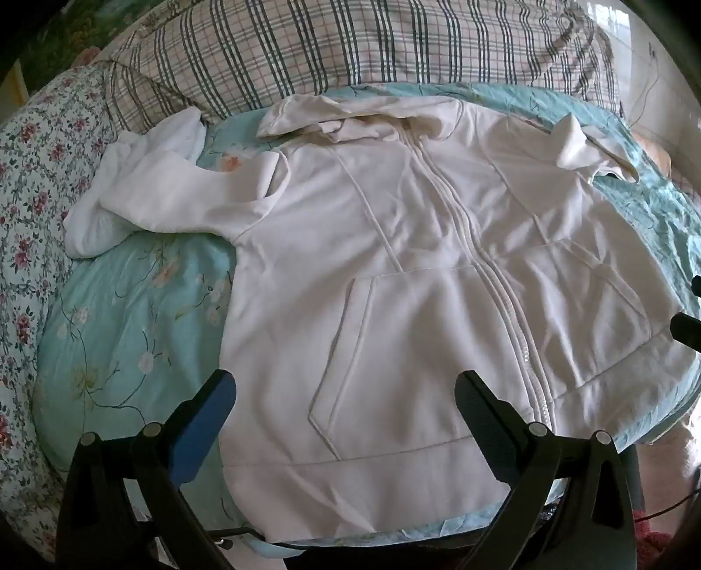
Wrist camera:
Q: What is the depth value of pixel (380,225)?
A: About 29.0 centimeters
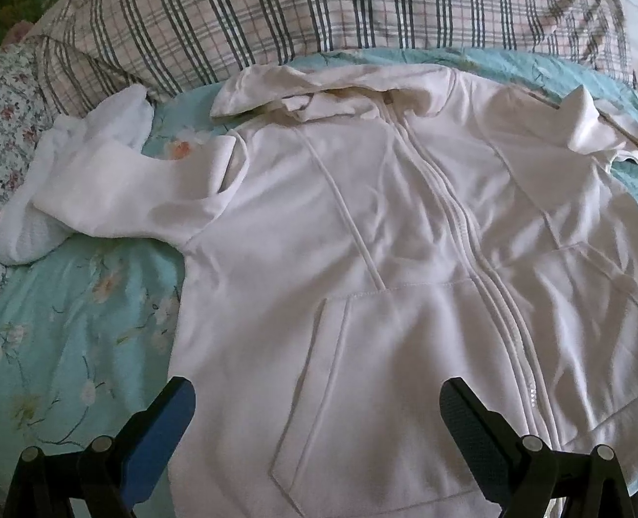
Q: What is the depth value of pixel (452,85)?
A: About 35.2 centimeters
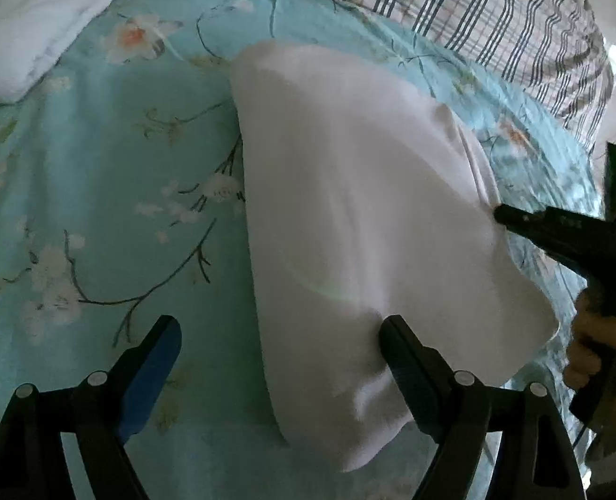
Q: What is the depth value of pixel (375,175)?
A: About 15.3 centimeters
